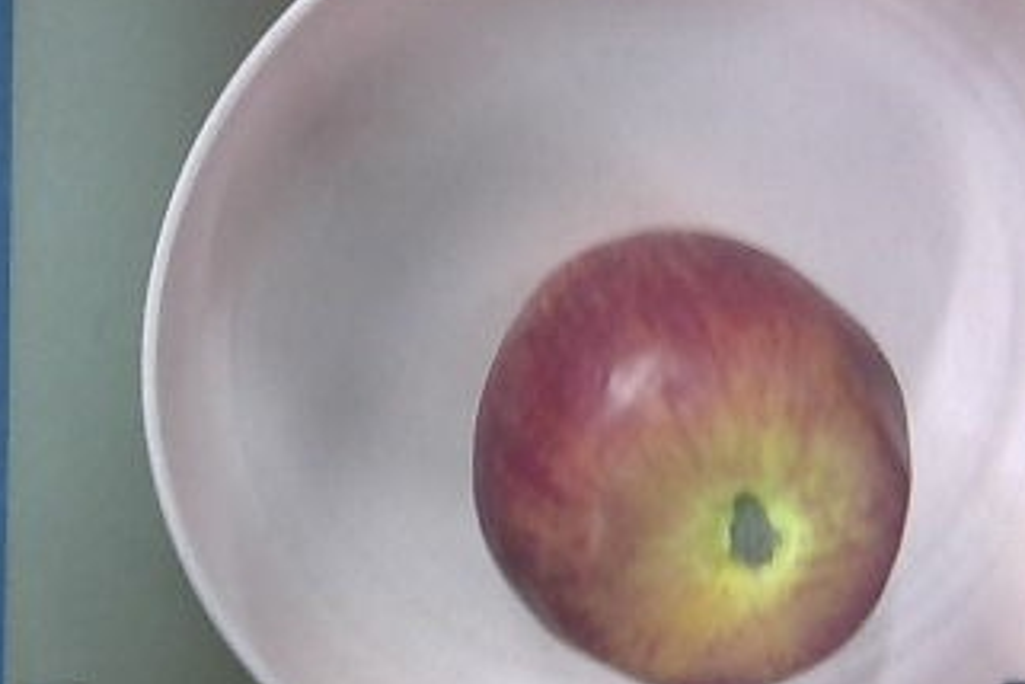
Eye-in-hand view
Input: If the left arm grips the apple across its width and the right arm grips the bowl located at <764, 43> the same way, which arm's gripper is open narrower, left arm or right arm?
Output: left arm
Input: If the robot must push one through a tight opening, which is the safer choice, the bowl located at <764, 43> or the apple?
Output: the apple
Input: Which half of the frame is the worse place to drop a tool that must not touch the apple, left or right?
Output: right
Input: Which side should I shove the bowl located at <764, 43> from, left or right, so it slides out of the frame across the closer side edge?
Output: left
